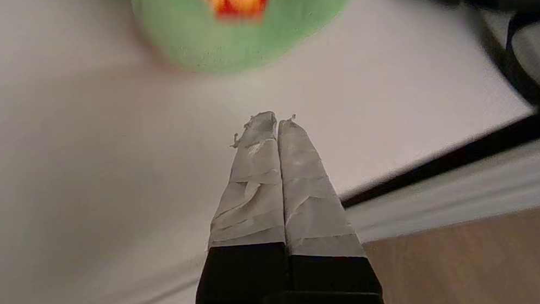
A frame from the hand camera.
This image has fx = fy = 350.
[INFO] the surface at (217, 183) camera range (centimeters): 18.9
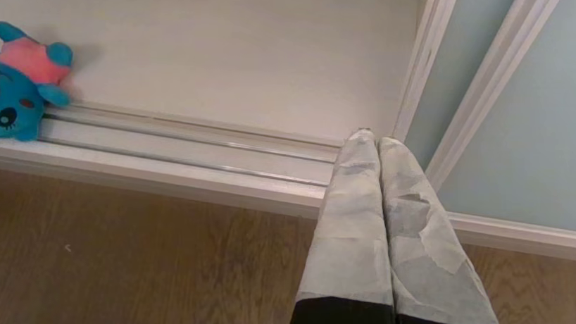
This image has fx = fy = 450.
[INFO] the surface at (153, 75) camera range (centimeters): 73.4
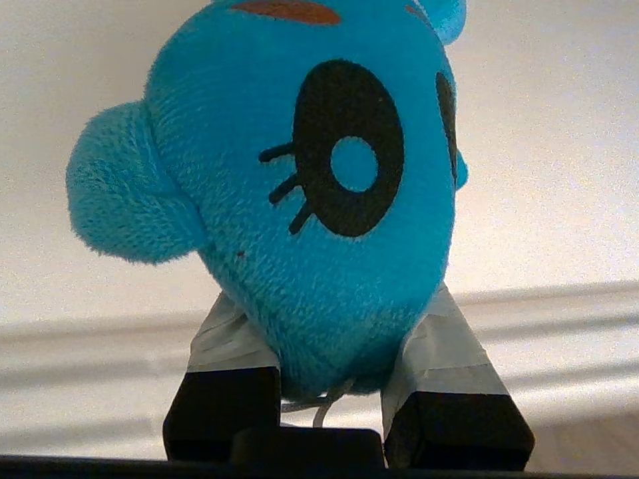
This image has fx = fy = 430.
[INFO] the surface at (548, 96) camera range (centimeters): 44.9
